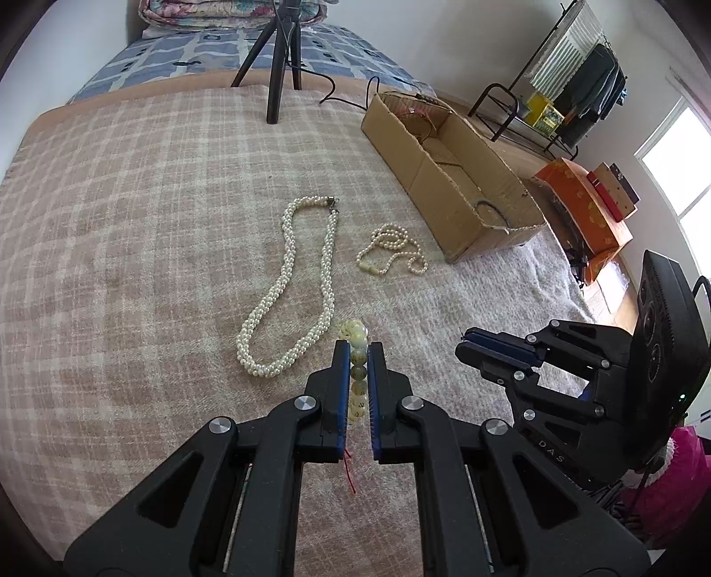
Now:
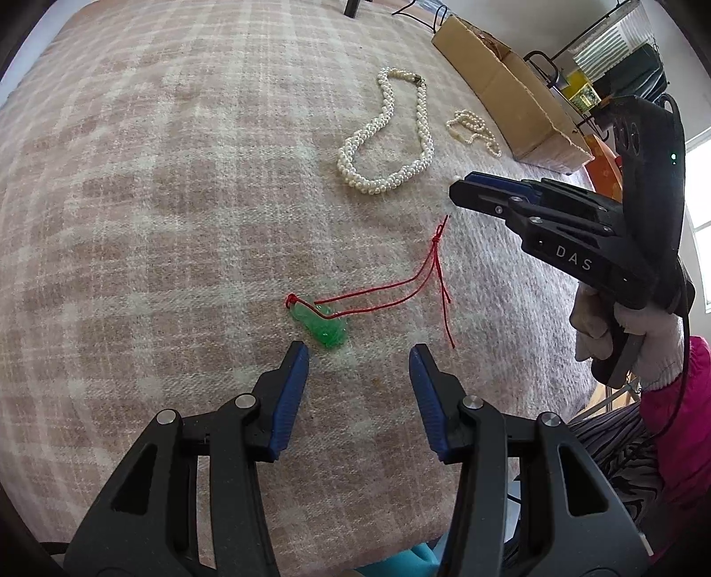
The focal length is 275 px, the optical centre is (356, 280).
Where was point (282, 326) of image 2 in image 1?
hidden
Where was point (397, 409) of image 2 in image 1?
[309, 535]
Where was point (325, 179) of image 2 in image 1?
[229, 368]
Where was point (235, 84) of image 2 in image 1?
[149, 268]
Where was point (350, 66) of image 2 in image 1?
[255, 212]
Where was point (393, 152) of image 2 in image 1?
[290, 322]
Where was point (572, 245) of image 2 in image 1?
moved
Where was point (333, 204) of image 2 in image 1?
[237, 391]
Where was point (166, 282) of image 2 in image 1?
[134, 455]
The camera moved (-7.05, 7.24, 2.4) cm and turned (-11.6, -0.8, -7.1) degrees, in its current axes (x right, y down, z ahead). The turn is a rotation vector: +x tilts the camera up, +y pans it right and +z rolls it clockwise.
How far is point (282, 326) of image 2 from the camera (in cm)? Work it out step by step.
Match in image 1: hidden, so can't triangulate
Estimated depth ≈ 12.2 cm
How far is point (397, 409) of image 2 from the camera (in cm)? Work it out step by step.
Match in image 1: (309, 535)
Lens distortion: too large to triangulate
Estimated depth ≈ 13.2 cm
